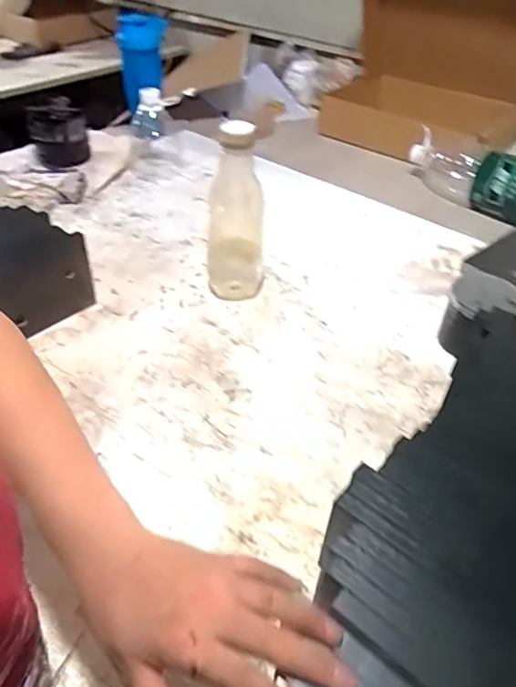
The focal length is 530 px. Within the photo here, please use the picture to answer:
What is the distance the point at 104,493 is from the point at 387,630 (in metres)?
0.20

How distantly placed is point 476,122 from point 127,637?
1.30 m

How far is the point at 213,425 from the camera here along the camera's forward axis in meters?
0.56

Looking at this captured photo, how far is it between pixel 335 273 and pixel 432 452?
0.42 m

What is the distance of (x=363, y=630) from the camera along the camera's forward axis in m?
0.33

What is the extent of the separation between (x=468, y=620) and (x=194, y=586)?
0.17m

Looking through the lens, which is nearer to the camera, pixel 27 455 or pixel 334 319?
pixel 27 455

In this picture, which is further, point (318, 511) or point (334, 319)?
point (334, 319)

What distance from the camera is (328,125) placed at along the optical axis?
123.9cm

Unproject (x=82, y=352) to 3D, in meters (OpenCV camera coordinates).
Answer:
(-0.211, 0.010, 0.638)

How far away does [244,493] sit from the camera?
502mm

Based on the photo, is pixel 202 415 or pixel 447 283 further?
pixel 447 283

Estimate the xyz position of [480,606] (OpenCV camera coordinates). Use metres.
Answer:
(0.143, 0.168, 0.340)

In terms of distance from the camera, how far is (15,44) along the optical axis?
1828mm

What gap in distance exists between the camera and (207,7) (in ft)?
5.92

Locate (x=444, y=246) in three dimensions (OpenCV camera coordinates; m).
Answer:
(0.302, -0.157, 0.860)

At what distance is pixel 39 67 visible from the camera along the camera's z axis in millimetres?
1822

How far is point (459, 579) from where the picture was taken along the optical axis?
35.1cm

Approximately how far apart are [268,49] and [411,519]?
1673 mm

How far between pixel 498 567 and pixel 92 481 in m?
0.28

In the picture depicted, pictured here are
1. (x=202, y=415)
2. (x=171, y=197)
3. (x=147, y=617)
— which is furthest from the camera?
(x=171, y=197)

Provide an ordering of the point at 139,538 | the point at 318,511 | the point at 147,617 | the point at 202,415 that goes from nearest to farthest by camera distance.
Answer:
the point at 147,617, the point at 139,538, the point at 318,511, the point at 202,415

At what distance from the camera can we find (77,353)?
633 millimetres
